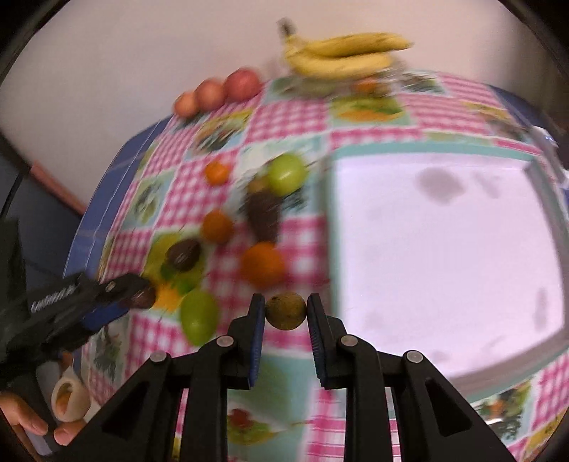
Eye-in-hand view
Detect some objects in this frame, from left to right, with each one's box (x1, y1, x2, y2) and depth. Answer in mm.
- green apple: [180, 288, 219, 346]; 167 mm
- orange fruit: [201, 209, 234, 244]; 206 mm
- orange fruit: [204, 160, 231, 186]; 247 mm
- red apple: [224, 68, 262, 102]; 326 mm
- orange fruit: [240, 242, 286, 290]; 169 mm
- green apple: [267, 152, 308, 197]; 201 mm
- yellow banana: [284, 36, 392, 80]; 231 mm

